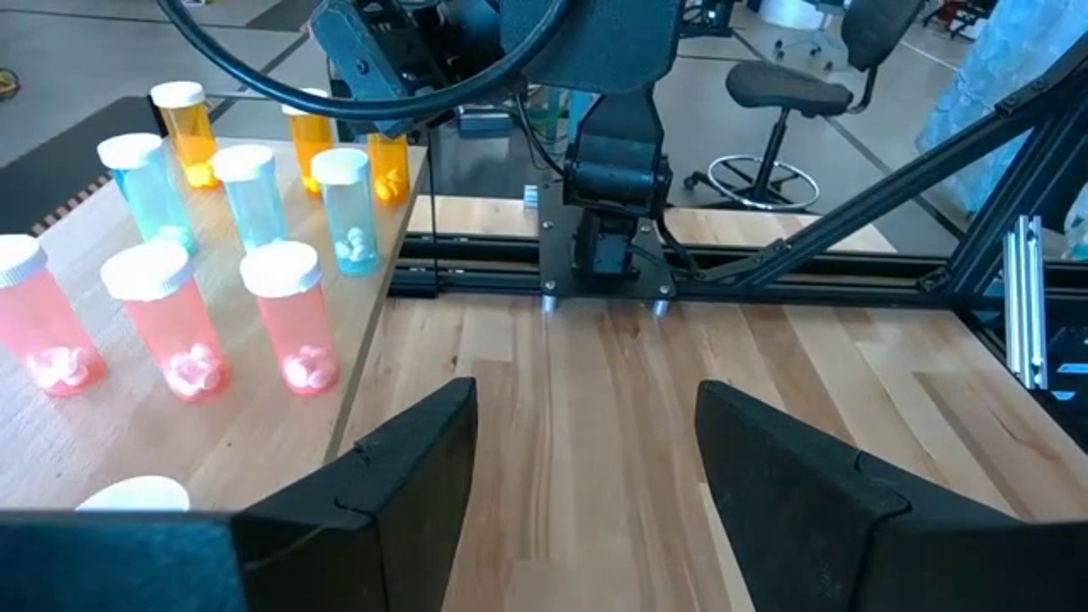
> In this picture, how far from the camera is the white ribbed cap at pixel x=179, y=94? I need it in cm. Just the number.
33.3
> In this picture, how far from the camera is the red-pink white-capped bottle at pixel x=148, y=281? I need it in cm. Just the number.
19.4
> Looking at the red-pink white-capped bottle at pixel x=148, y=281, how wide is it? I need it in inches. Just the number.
1.0
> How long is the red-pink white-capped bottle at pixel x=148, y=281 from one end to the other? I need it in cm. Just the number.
6.6
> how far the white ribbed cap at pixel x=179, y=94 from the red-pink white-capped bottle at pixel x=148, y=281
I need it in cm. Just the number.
20.3
